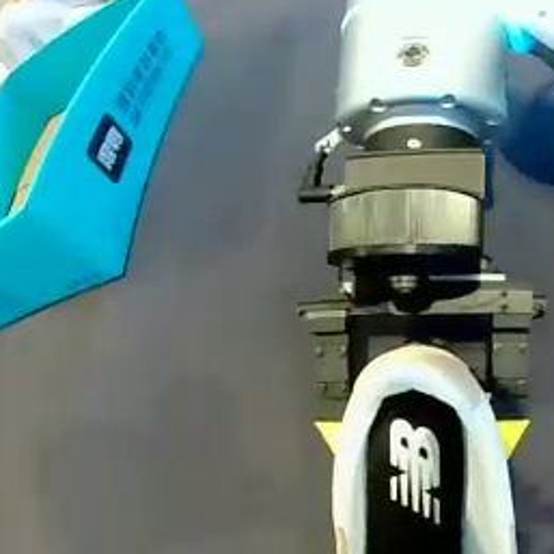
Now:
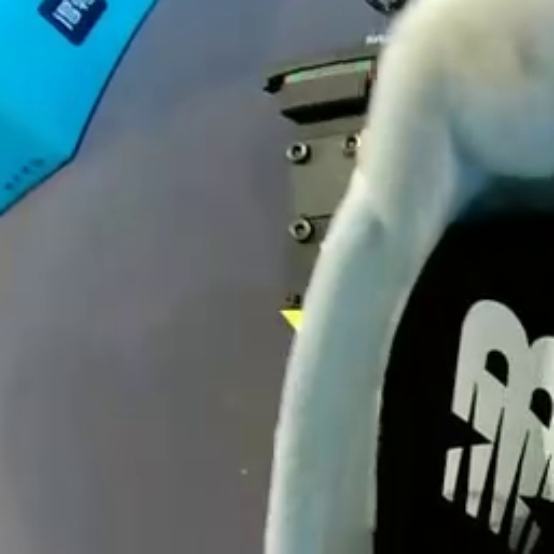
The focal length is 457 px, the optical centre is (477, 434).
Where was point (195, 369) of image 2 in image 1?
[243, 436]
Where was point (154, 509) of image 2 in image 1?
[218, 513]
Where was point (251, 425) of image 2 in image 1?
[278, 466]
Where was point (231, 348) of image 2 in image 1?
[265, 425]
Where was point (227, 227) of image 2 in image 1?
[255, 355]
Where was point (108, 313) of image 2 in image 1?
[179, 399]
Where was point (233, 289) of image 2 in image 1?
[263, 393]
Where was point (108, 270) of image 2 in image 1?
[174, 371]
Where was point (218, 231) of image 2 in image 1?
[250, 357]
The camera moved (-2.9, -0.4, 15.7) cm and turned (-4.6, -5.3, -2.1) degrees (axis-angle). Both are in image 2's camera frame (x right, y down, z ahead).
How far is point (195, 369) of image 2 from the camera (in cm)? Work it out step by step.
Same point in image 1: (243, 436)
Lens distortion: too large to triangulate
Depth ~ 14.9 cm
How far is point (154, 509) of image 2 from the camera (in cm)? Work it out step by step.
Same point in image 1: (218, 513)
Lens distortion: too large to triangulate
Depth ~ 14.9 cm
